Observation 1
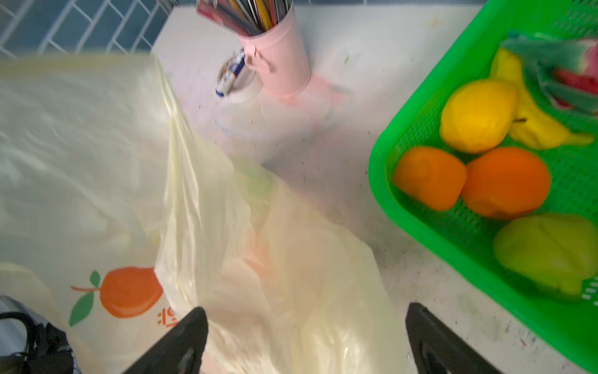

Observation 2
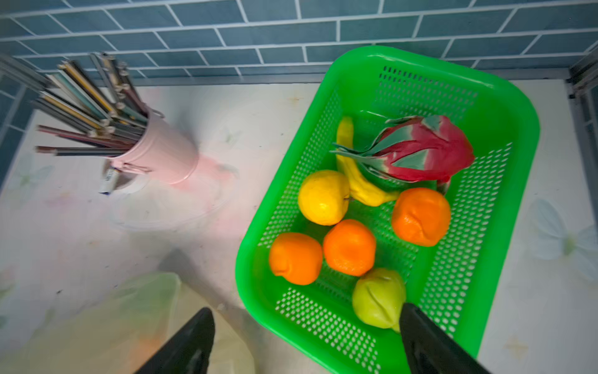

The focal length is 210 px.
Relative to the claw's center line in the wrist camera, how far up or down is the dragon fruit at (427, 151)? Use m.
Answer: 0.013 m up
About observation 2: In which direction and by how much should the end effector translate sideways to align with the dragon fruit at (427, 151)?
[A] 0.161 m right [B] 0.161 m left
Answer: A
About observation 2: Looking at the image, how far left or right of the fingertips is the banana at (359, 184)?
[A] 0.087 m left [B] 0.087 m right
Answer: B
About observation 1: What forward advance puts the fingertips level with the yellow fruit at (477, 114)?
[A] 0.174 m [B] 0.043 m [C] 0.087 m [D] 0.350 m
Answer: A
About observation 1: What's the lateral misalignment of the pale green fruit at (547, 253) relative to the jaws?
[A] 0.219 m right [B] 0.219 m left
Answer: A
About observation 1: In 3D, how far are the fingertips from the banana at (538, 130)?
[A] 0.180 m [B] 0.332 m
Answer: B
